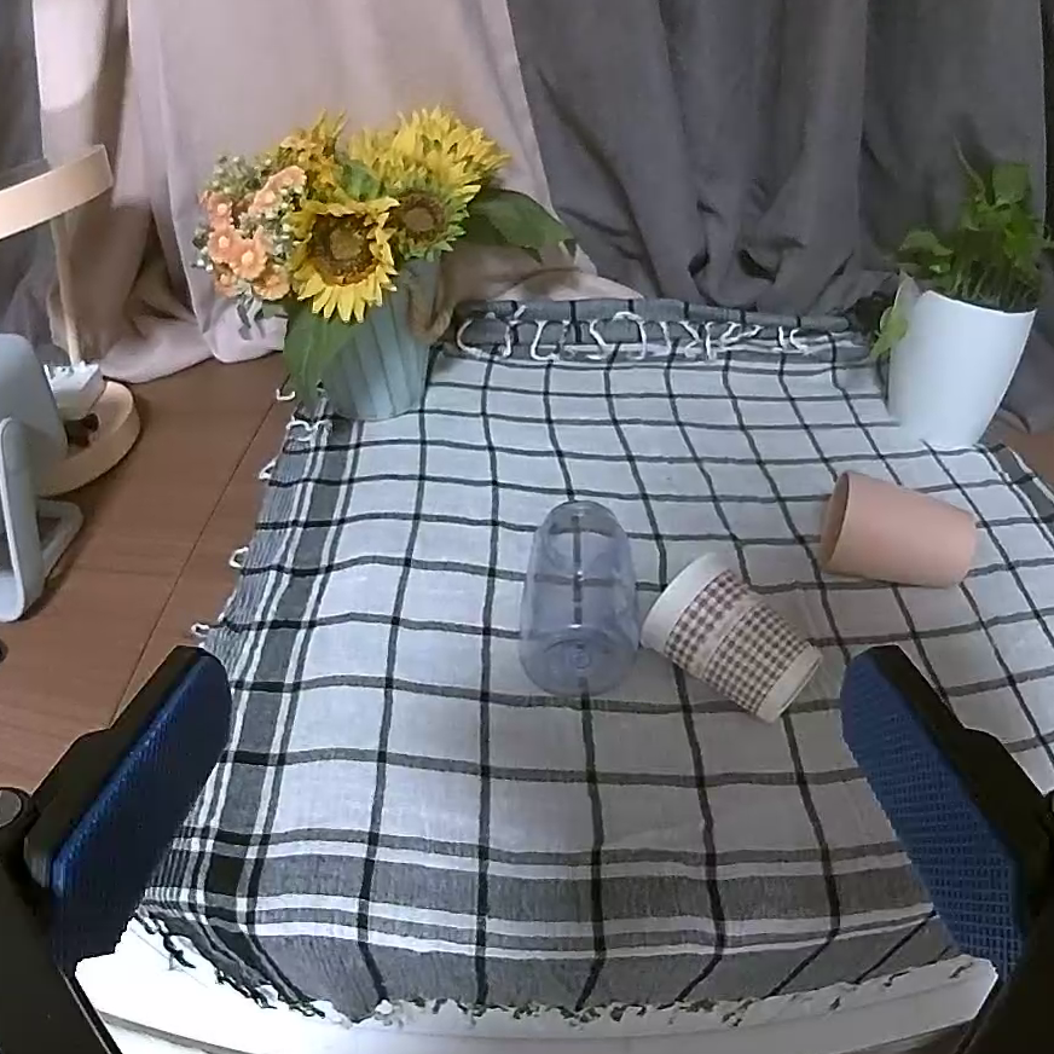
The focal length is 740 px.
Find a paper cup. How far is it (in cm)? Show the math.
Pixel: (708, 621)
Edge pixels: (702, 681), (762, 599)
Apparent size = sqrt((762 - 702)**2 + (681 - 599)**2) = 102 px
True size ~ 5.9 cm
Distance from the camera = focal length * true size / apparent size = 740 * 5.9 / 102 = 42.8 cm
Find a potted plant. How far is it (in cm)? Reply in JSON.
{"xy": [956, 326], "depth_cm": 57.7}
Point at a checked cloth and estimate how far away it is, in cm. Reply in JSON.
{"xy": [406, 823], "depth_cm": 35.7}
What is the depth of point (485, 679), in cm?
44.3
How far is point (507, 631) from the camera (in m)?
0.478
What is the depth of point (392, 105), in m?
0.668
